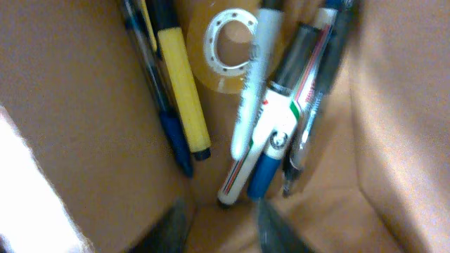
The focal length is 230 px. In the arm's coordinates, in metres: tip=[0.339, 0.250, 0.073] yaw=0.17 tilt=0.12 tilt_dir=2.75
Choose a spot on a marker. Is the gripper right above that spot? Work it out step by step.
Marker: pixel (299, 51)
Spot straight below the gripper: (234, 136)
Gap right in the picture ~ 0.036 m
Gap up in the picture ~ 0.060 m
Picture right, in the arm's axes = (cos(yaw), sin(yaw)) = (cos(0.17), sin(0.17)) = (0.986, 0.169)
Picture up, in the arm's axes = (-sin(yaw), cos(yaw)) = (-0.169, 0.986)
Move = gap right * picture right + gap up * picture up = 0.036 * (0.986, 0.169) + 0.060 * (-0.169, 0.986) = (0.025, 0.065) m
Goal = tip + move = (0.339, 0.250) + (0.025, 0.065) = (0.364, 0.315) m
Distance to move = sqrt(0.025**2 + 0.065**2) = 0.070 m
Lined up (within 0.02 m)? 0.070 >= 0.02, so no
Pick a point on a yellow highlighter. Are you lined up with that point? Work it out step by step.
Yellow highlighter: pixel (197, 125)
Spot straight below the gripper: (234, 136)
Gap right in the picture ~ -0.022 m
Gap up in the picture ~ 0.015 m
Picture right, in the arm's axes = (cos(yaw), sin(yaw)) = (cos(0.17), sin(0.17)) = (0.986, 0.169)
Picture up, in the arm's axes = (-sin(yaw), cos(yaw)) = (-0.169, 0.986)
Move = gap right * picture right + gap up * picture up = -0.022 * (0.986, 0.169) + 0.015 * (-0.169, 0.986) = (-0.024, 0.011) m
Goal = tip + move = (0.339, 0.250) + (-0.024, 0.011) = (0.315, 0.261) m
Distance to move = sqrt((-0.024)**2 + 0.011**2) = 0.026 m
Lined up (within 0.02 m)? 0.026 >= 0.02, so no
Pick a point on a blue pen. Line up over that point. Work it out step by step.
Blue pen: pixel (135, 23)
Spot straight below the gripper: (234, 136)
Gap right in the picture ~ -0.060 m
Gap up in the picture ~ 0.074 m
Picture right, in the arm's axes = (cos(yaw), sin(yaw)) = (cos(0.17), sin(0.17)) = (0.986, 0.169)
Picture up, in the arm's axes = (-sin(yaw), cos(yaw)) = (-0.169, 0.986)
Move = gap right * picture right + gap up * picture up = -0.060 * (0.986, 0.169) + 0.074 * (-0.169, 0.986) = (-0.072, 0.063) m
Goal = tip + move = (0.339, 0.250) + (-0.072, 0.063) = (0.267, 0.313) m
Distance to move = sqrt((-0.072)**2 + 0.063**2) = 0.096 m
Lined up before moving (within 0.02 m)? 0.096 >= 0.02, so no
